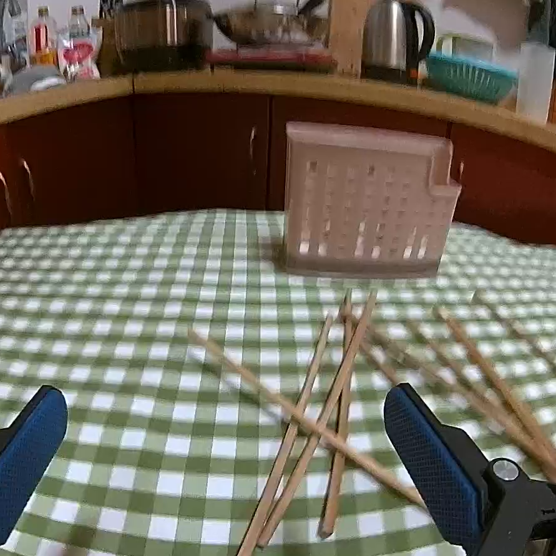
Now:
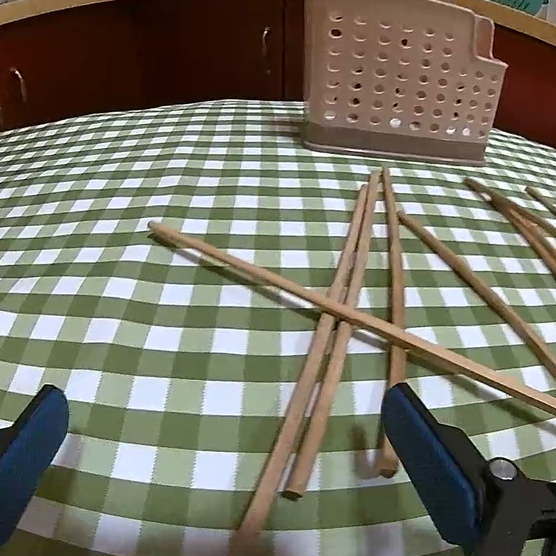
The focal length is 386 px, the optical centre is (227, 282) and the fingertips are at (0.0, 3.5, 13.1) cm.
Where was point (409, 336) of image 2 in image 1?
[347, 447]
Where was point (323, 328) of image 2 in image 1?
[288, 437]
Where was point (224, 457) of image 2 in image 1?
[222, 524]
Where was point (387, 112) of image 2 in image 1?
[352, 242]
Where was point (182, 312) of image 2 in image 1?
[189, 427]
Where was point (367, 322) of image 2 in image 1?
[320, 432]
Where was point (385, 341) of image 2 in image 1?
[331, 448]
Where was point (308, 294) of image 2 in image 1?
[281, 402]
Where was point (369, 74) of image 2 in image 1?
[338, 211]
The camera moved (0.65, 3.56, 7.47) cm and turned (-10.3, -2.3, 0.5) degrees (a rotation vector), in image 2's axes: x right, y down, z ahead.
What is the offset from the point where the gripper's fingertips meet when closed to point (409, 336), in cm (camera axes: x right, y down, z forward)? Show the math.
In image 1: (347, 447)
Lens distortion: large, but it has little effect on this depth
Corrected for the turn = (347, 447) rotated by (10.3, 2.3, -0.5) degrees = (358, 371)
Parallax in x = 358 - 409 = -51 px
Pixels from centre = 358 - 227 = 131 px
Depth = (focal length * move right - pixels from centre * move ahead) / parallax = (386 * 0.65 - 131 * 7.47) / (-51) = (250.9 - 978.57) / (-51) = -727.67 / (-51) = 14.3 cm
Right of the camera ≈ 7.4 cm
Down from the camera ≈ 2.2 cm
From the fingertips = (right, down, depth) - fingertips = (7.4, 2.2, 14.3) - (0.0, 3.5, 13.1) = (7.4, -1.3, 1.2) cm
Between the fingers? no
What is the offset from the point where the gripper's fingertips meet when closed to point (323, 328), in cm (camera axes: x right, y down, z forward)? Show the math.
In image 1: (288, 437)
Lens distortion: too large to triangulate
Estimated depth ≈ 16.2 cm
Right of the camera ≈ 4.2 cm
Down from the camera ≈ 2.0 cm
From the fingertips = (right, down, depth) - fingertips = (4.2, 2.0, 16.2) - (0.0, 3.5, 13.1) = (4.2, -1.5, 3.1) cm
Between the fingers? no
